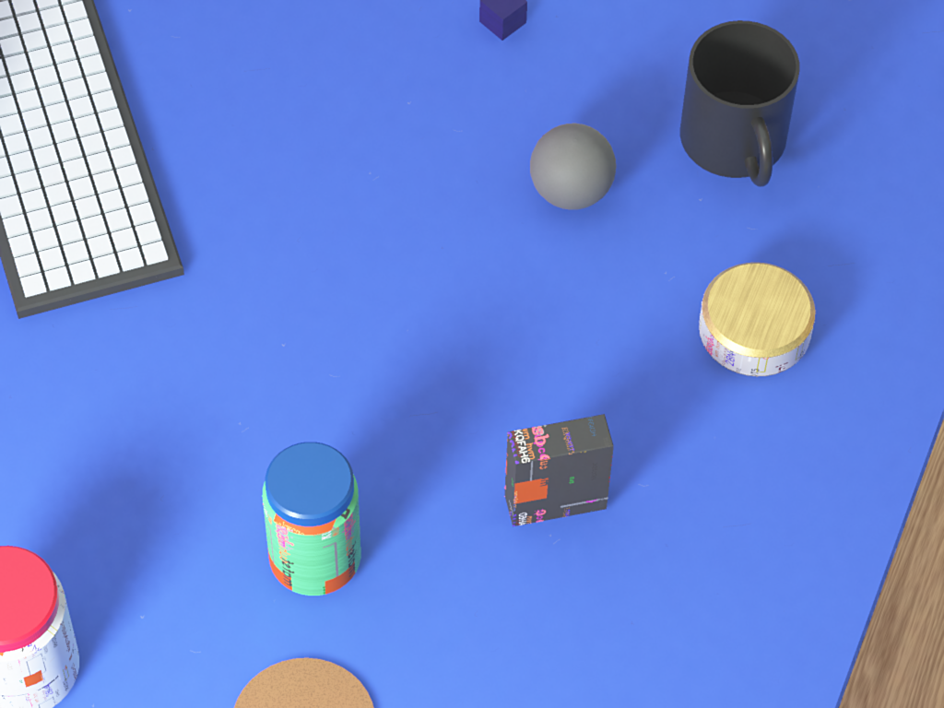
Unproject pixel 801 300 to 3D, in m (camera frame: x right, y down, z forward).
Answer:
(0.247, -0.040, 2.077)

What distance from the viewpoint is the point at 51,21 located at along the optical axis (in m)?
2.23

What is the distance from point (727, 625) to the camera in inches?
77.66

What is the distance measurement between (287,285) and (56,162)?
0.21m

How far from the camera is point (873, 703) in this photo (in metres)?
2.74

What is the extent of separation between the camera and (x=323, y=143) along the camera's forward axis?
2192mm

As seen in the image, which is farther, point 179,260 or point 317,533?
point 179,260

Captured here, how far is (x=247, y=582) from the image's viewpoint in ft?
6.51

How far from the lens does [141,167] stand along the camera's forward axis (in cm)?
216.0

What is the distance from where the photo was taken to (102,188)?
2145mm

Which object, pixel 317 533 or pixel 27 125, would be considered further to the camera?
pixel 27 125

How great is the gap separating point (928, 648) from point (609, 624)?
0.88 meters

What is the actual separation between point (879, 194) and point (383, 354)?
41.5 cm

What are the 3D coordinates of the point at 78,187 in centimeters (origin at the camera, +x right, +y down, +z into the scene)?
(-30.4, -12.9, 214.5)

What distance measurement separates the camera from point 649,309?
2.11 metres

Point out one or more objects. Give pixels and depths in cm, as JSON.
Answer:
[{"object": "cube", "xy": [502, 16], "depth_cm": 222.7}, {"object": "can", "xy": [757, 319], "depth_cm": 206.8}]

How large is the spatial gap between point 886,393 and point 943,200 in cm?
18.6

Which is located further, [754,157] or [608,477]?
[754,157]
